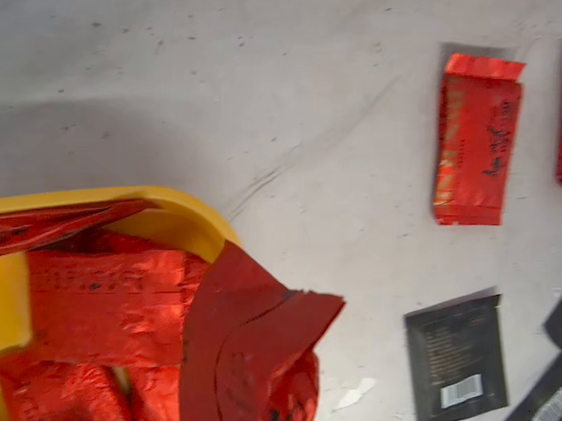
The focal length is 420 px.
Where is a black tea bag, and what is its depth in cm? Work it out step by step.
Pixel: (453, 332)
Edges: (451, 303), (464, 418)
Apparent size = √((464 - 451)² + (418 - 303)²) = 116 px
Real size ≈ 8.8 cm
Distance from the camera = focal length · real size / apparent size = 420 · 8.8 / 116 = 31.9 cm
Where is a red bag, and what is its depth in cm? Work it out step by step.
Pixel: (481, 90)
Edges: (440, 138), (512, 146)
Apparent size = √((512 - 440)² + (146 - 138)²) = 72 px
Real size ≈ 5.2 cm
Distance from the camera = focal length · real size / apparent size = 420 · 5.2 / 72 = 30.3 cm
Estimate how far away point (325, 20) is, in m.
0.26
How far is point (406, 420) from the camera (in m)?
0.32
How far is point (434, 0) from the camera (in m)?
0.28
